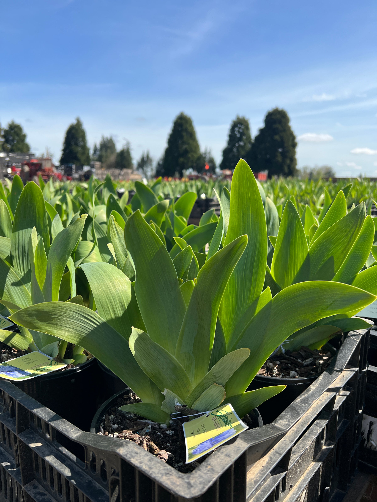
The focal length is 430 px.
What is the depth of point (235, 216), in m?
0.453
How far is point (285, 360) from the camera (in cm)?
59.7
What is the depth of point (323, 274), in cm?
55.2
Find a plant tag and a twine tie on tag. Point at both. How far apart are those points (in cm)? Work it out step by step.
Plant tag: at (211, 431), depth ~ 38.0 cm
Twine tie on tag: at (192, 415), depth ~ 42.4 cm
Offset across the image ~ 1.7 cm
Depth offset = 42.4 - 38.0 = 4.4 cm
Distance = sqrt(offset across the image**2 + depth offset**2) = sqrt(1.7**2 + 4.4**2) = 4.7 cm
